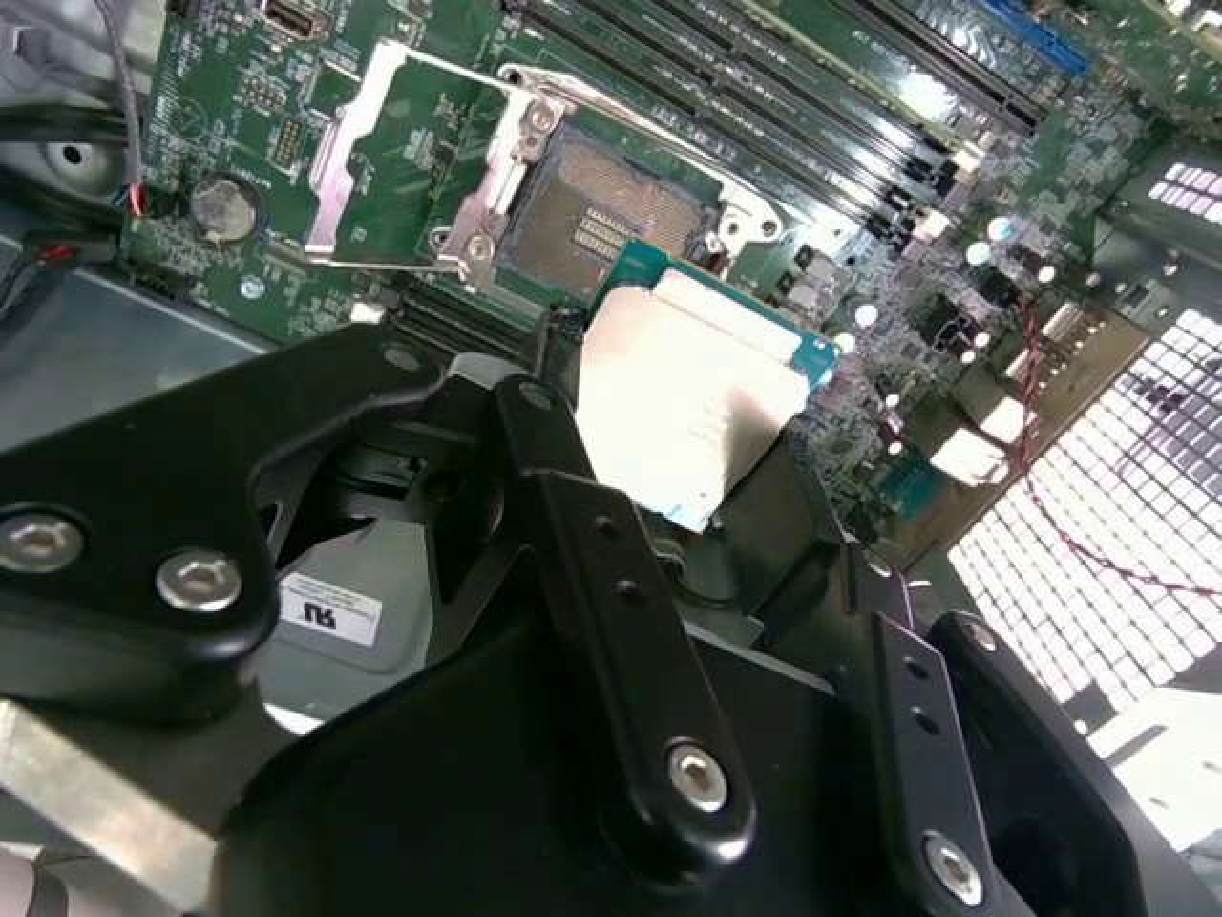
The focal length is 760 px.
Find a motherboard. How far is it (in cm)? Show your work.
Location: (892, 170)
Edges: (126, 255), (1091, 255)
Apparent size = 1091 − 126 = 965 px
Physical size ≈ 33.1 cm
Depth = focal length × physical size / apparent size = 760 × 33.1 / 965 = 26.1 cm
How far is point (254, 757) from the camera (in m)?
0.063
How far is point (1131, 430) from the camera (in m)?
0.232
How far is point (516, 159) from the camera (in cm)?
23.4
